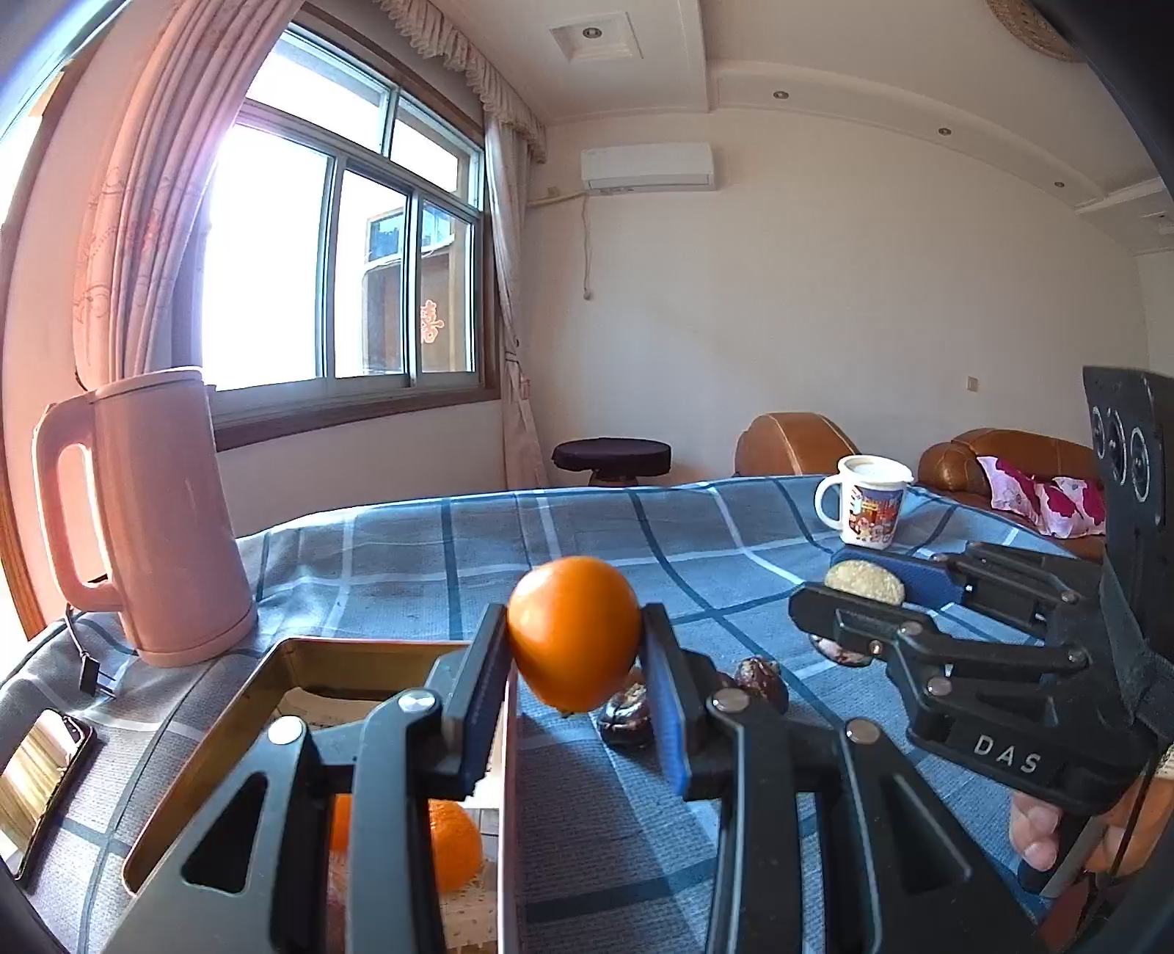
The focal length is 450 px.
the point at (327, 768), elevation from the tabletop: 12.3 cm
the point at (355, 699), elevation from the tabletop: 0.0 cm
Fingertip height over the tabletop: 11.6 cm
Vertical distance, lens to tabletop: 18.6 cm
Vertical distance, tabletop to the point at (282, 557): 2.2 cm
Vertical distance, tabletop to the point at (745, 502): 4.1 cm
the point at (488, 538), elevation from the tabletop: 2.8 cm
